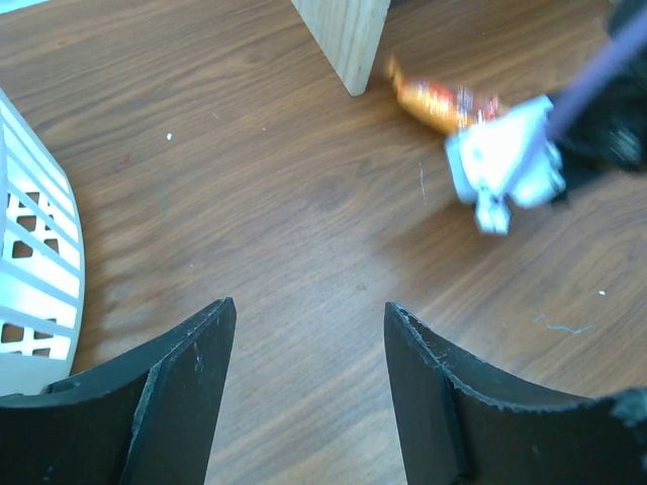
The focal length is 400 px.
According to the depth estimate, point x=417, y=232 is 0.36 m from the camera.
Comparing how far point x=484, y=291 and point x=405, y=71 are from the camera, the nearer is point x=484, y=291.
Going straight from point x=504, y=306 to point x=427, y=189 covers 0.13 m.
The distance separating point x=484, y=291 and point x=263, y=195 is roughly 0.22 m.
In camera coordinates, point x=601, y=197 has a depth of 0.40 m.
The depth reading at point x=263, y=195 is 0.36 m.
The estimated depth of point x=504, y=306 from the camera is 0.35 m.
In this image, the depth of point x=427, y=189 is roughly 0.38 m.
